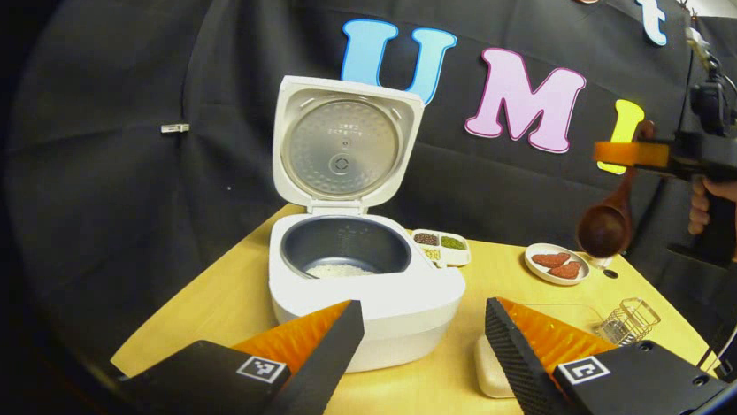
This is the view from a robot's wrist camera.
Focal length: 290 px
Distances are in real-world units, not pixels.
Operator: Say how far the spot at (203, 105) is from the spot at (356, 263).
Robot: About 733 mm.
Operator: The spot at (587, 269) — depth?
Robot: About 602 mm.
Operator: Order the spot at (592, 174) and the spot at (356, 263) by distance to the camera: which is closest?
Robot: The spot at (356, 263).
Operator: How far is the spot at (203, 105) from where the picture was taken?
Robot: About 750 mm.
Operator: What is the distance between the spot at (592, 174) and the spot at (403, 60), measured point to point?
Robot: About 727 mm.
